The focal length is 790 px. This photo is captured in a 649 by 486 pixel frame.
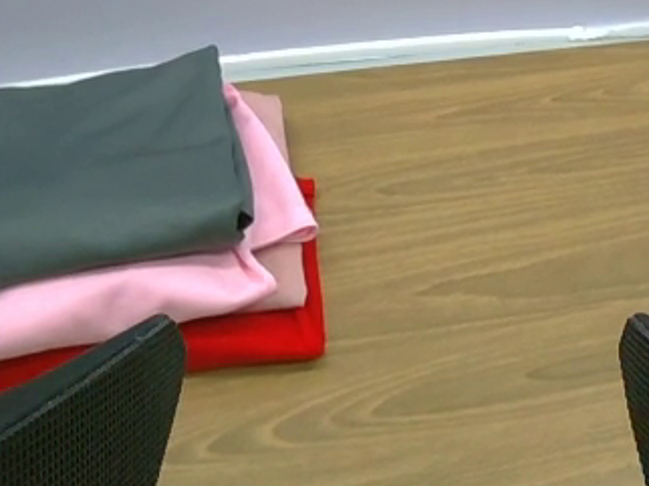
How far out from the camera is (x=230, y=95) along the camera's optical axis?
22.22 inches

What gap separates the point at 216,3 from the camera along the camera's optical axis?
63.5 centimetres

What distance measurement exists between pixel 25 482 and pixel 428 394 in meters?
0.38

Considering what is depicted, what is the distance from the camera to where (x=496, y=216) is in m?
0.54

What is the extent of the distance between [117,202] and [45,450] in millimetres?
346

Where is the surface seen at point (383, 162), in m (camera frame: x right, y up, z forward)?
(0.045, 0.060, 0.584)

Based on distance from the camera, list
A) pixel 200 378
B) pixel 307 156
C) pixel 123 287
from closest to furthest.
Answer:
pixel 123 287
pixel 200 378
pixel 307 156

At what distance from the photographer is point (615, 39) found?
2.210 ft

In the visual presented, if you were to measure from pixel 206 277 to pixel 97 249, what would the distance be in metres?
0.06

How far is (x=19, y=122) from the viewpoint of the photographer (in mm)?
519

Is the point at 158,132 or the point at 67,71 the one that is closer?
the point at 158,132

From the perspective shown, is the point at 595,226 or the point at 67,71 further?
the point at 67,71

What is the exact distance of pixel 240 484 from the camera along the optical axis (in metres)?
0.43

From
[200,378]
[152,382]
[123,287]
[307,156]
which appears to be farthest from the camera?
[307,156]

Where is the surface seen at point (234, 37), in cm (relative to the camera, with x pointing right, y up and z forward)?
(-7.2, 16.9, 66.0)

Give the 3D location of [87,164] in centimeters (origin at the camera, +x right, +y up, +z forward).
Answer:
(-13.3, 4.5, 46.9)

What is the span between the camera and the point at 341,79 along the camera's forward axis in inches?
25.48

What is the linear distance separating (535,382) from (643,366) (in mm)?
343

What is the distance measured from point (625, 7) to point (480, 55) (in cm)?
14.8

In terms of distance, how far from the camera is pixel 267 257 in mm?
473

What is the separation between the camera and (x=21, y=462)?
0.10 meters

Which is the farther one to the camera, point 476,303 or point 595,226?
point 595,226

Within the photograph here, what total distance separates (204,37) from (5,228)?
11.36 inches
